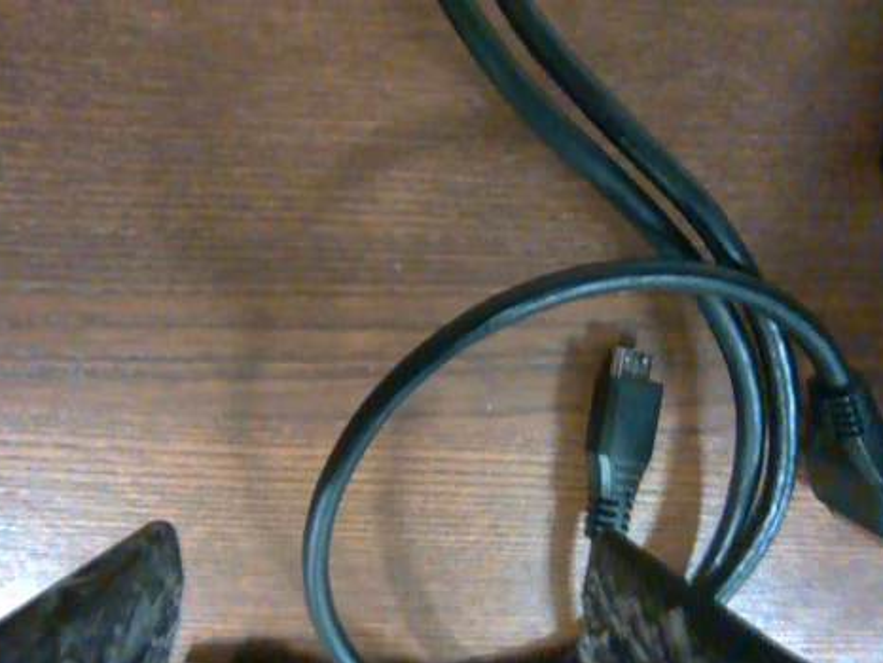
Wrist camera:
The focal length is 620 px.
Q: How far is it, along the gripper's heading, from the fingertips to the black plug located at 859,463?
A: 3 cm
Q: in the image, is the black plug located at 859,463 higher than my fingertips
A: Yes
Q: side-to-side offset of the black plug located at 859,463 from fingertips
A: Right by 10 cm
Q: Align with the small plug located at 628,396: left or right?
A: Right
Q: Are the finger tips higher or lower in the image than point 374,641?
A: Higher
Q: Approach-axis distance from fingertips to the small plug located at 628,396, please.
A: 5 cm
